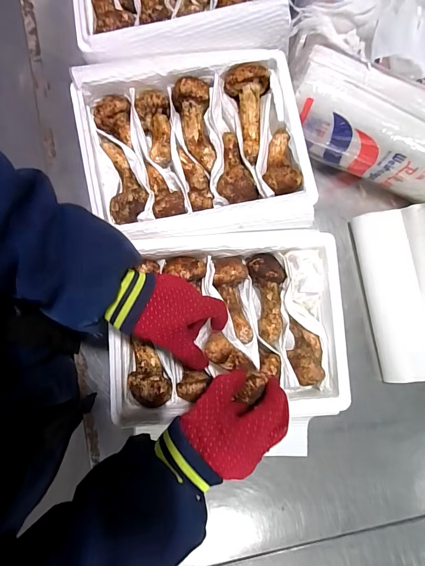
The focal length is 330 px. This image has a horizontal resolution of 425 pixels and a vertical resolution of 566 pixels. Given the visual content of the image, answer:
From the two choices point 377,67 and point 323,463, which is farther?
point 323,463

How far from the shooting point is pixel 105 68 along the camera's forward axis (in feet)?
1.470

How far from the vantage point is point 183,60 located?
1.514ft

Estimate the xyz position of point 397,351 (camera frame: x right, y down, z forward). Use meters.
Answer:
(0.287, 0.106, 0.516)

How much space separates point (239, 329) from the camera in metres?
0.423

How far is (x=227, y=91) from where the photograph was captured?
1.548 feet

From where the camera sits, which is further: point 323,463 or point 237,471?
point 323,463

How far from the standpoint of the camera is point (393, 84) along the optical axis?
44.8cm

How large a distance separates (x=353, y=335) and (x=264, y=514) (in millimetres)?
310

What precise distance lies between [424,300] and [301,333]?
0.213 m

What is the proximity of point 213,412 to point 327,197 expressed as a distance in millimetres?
407

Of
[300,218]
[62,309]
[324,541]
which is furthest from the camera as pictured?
[324,541]

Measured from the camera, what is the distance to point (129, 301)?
332mm

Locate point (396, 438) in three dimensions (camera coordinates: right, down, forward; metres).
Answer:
(0.288, 0.243, 0.520)

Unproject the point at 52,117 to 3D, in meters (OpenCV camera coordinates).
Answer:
(-0.273, -0.282, 0.568)

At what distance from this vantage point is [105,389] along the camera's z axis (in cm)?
51.8

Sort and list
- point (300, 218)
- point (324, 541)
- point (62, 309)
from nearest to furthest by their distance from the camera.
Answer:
point (62, 309) < point (300, 218) < point (324, 541)

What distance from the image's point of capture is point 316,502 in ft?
1.683

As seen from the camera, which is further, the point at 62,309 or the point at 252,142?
the point at 252,142

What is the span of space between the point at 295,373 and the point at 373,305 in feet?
0.695

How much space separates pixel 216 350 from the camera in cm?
38.3

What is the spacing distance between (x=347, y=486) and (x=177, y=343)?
1.245ft

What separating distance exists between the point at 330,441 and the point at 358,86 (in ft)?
1.704
